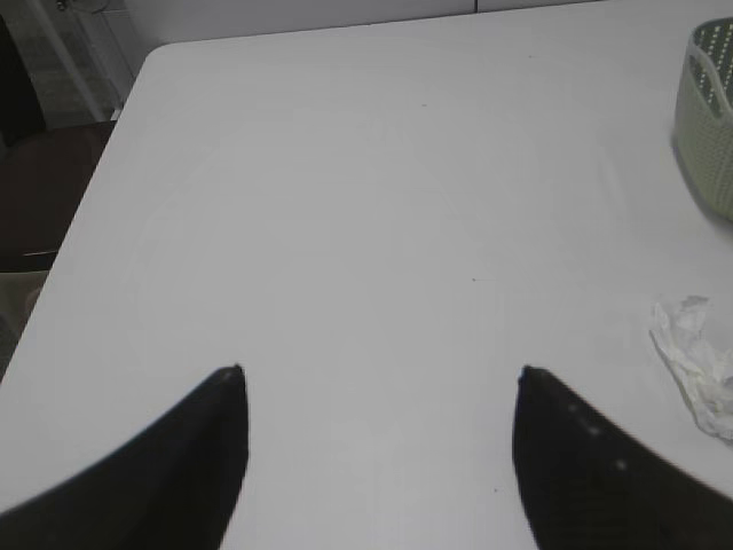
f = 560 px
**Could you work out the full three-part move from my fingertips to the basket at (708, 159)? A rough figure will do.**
Right: 21 centimeters, up: 1 centimeter, forward: 26 centimeters

